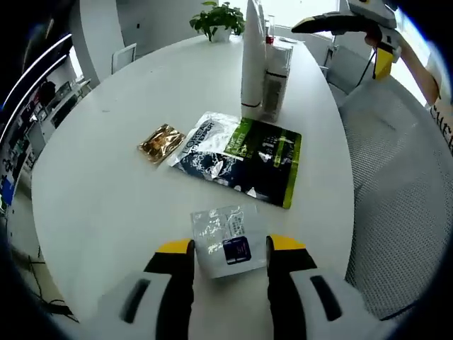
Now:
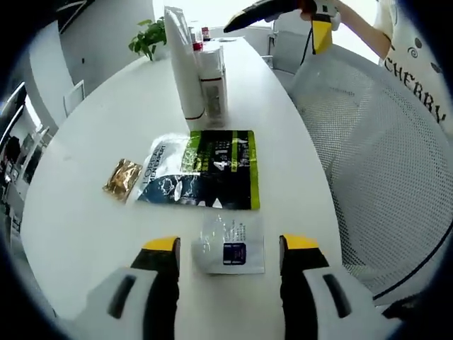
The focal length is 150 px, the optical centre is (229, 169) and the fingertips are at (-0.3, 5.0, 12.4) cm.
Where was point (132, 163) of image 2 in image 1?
[175, 131]
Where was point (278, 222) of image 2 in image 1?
[302, 226]
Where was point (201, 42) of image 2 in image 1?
[272, 37]
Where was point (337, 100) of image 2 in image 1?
[379, 131]
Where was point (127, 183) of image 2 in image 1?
[165, 148]
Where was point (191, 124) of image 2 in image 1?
[244, 110]
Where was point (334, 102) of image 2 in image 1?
[376, 131]
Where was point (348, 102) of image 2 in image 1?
[389, 135]
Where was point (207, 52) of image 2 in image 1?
[277, 48]
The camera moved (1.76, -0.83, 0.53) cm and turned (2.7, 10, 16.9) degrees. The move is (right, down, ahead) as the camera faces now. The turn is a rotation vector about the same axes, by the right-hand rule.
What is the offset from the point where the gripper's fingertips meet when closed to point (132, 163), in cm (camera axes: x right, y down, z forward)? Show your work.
In image 1: (175, 131)
Lens distortion: too large to triangulate
Estimated depth: about 19.5 cm
Right of the camera: about -15.0 cm
Down from the camera: about -0.8 cm
Offset = (right, down, depth) - fingertips = (-15.0, -0.8, 19.5) - (-0.3, 5.0, 12.4) = (-14.7, -5.8, 7.1) cm
Would the fingertips close on that exact spot? no
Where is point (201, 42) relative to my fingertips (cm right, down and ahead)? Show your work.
In image 1: (272, 37)
Lens distortion: too large to triangulate
Estimated depth: about 15.3 cm
Right of the camera: about -4.0 cm
Down from the camera: about -18.0 cm
Offset = (right, down, depth) - fingertips = (-4.0, -18.0, 15.3) - (-0.3, 5.0, 12.4) = (-3.7, -23.0, 2.9) cm
Would the fingertips close on that exact spot? no
